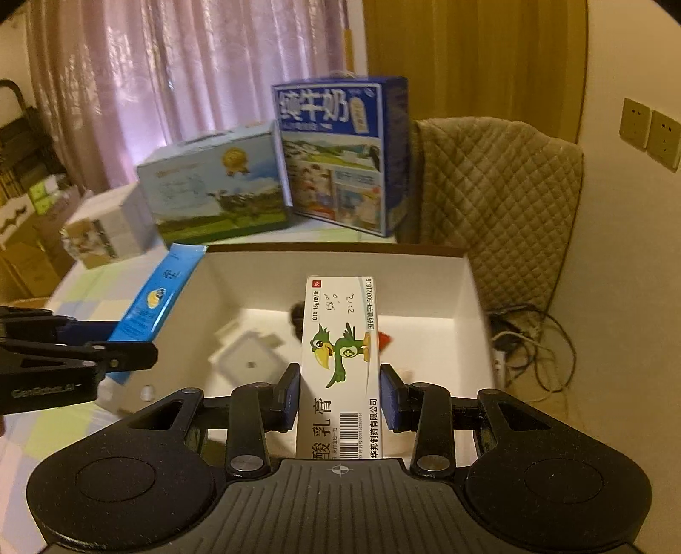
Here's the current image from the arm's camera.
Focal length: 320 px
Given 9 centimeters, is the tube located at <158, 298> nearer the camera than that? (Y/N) N.
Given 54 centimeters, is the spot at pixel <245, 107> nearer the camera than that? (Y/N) N.
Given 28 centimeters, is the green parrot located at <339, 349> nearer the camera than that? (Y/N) Y.
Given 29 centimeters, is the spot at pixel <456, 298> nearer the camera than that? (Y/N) N.
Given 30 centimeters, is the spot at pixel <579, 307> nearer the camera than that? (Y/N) N.
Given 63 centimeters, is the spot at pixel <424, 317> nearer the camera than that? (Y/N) Y.
